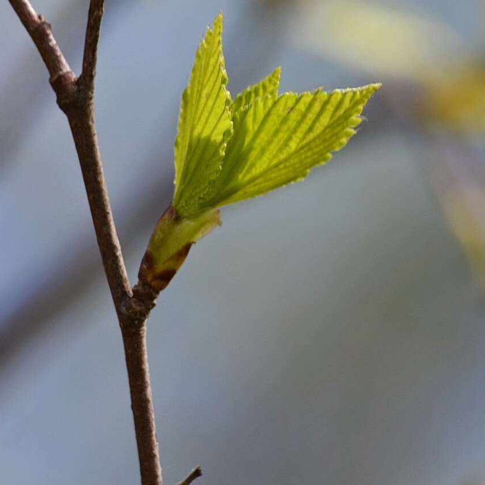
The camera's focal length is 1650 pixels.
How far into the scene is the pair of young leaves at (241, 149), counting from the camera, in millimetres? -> 166 millimetres.
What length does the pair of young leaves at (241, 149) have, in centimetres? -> 3.0 centimetres.
